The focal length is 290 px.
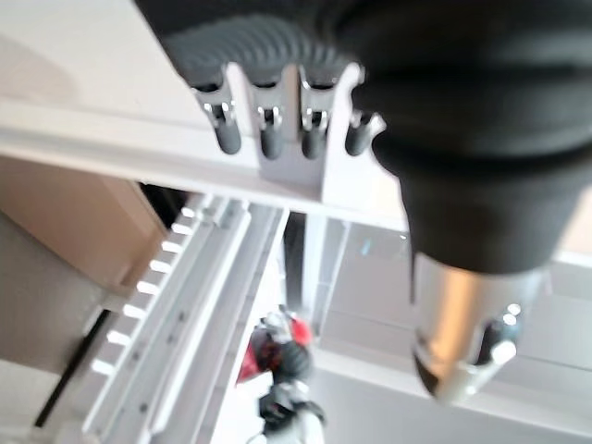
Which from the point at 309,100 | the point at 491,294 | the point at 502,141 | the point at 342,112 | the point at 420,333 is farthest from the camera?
the point at 342,112

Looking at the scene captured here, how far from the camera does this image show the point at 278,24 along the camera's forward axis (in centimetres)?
6.1

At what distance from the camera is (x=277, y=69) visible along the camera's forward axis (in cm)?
8.6

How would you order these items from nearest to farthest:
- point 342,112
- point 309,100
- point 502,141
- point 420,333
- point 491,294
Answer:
1. point 502,141
2. point 491,294
3. point 420,333
4. point 309,100
5. point 342,112

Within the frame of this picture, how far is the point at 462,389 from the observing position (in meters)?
0.103

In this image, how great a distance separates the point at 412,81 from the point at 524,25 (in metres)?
0.016

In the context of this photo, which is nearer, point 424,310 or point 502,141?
point 502,141

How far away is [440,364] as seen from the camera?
0.097 m

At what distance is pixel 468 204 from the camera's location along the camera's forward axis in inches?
2.20

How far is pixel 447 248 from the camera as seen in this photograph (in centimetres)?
6.7

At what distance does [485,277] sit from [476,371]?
44mm

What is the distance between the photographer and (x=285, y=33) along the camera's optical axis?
0.210 ft

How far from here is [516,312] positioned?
2.93 inches

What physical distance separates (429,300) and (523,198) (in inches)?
1.56

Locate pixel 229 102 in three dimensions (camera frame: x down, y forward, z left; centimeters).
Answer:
(-5.9, 12.6, 3.2)

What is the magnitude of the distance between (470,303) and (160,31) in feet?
0.326

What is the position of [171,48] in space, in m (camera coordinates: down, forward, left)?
(-0.048, 0.073, 0.033)

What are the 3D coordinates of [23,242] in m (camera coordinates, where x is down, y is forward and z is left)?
(0.013, 0.883, 0.852)

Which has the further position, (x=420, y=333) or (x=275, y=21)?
(x=420, y=333)

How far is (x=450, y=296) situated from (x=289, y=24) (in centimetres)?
7.4

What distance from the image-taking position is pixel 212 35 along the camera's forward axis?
0.218 feet

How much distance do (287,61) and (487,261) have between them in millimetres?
70

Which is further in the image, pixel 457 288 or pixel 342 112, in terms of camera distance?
pixel 342 112
